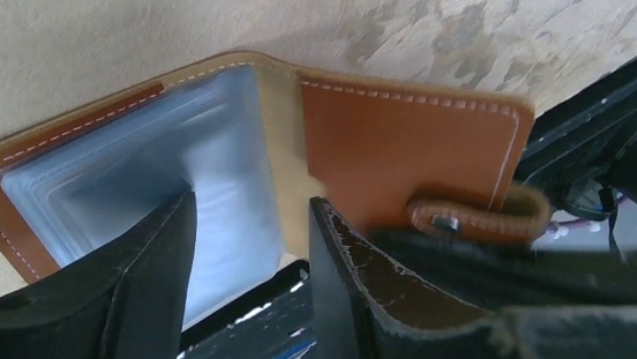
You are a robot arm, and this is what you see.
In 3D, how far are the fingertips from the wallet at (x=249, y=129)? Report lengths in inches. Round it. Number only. 1
